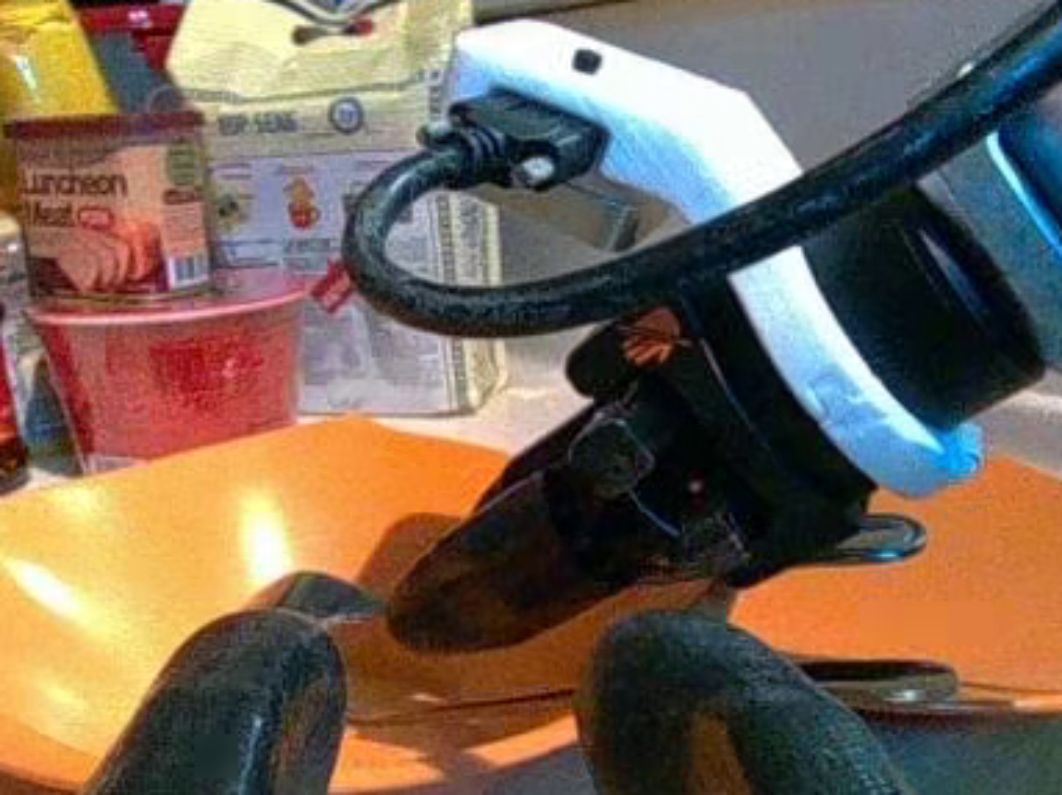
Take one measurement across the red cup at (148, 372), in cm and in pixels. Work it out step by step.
Physical size ~ 10.9 cm
Endpoints: (58, 389), (298, 346)
Size in pixels = sqrt((298 - 58)**2 + (389 - 346)**2) = 244 px
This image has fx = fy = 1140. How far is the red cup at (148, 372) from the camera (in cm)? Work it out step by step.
Depth = focal length * physical size / size in pixels = 1140 * 10.9 / 244 = 50.9 cm
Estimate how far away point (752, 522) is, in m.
0.198
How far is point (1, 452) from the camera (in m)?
0.525
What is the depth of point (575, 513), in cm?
21.4
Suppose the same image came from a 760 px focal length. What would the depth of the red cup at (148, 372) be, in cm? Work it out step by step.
Depth = focal length * physical size / size in pixels = 760 * 10.9 / 244 = 34.0 cm
